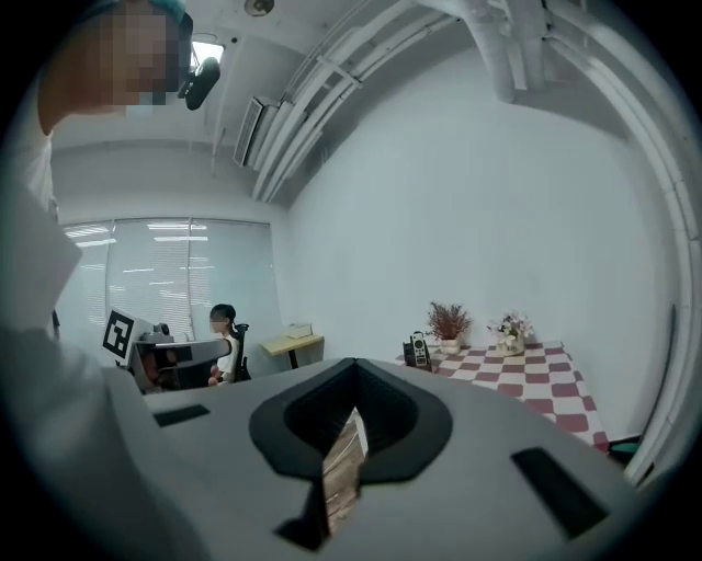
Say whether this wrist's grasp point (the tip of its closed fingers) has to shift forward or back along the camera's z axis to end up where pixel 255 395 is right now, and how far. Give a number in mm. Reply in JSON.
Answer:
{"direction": "back", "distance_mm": 53}

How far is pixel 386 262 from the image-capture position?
3.589 ft

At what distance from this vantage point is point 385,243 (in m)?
1.091

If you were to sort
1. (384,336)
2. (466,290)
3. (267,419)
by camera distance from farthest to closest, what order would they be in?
(384,336)
(466,290)
(267,419)

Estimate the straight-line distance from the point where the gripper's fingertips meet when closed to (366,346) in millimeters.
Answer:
1263

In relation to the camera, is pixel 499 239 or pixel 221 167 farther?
pixel 221 167

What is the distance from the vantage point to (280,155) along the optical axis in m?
1.496

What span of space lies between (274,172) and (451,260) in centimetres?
208.2

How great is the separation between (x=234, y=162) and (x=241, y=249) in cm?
139.1

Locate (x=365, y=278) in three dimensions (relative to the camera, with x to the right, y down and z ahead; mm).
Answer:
(78, -6, 1241)

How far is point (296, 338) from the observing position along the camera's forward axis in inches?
72.98

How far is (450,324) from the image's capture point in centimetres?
73.7

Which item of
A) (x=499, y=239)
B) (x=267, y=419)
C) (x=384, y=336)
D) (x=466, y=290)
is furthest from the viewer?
(x=384, y=336)

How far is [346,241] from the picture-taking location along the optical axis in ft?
4.537

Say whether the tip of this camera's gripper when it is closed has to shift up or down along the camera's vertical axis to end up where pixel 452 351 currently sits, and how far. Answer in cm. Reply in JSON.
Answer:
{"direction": "down", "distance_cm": 30.1}

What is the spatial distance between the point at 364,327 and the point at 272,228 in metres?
1.889

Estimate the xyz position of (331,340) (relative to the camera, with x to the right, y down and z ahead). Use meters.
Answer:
(-0.240, 0.619, 1.624)

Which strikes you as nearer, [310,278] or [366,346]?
[366,346]

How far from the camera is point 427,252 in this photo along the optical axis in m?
0.882

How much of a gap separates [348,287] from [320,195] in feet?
3.436

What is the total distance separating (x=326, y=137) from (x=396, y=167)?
1.212 m

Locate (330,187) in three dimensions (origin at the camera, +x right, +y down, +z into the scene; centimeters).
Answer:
(-24.6, -91.3, 151.8)

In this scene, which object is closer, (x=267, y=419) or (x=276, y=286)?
(x=267, y=419)

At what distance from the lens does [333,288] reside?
5.052 ft

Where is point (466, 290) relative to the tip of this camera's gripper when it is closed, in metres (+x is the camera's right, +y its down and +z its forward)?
(0.561, 0.003, 0.630)

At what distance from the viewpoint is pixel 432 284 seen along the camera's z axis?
869mm

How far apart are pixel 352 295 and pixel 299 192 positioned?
1.641 m
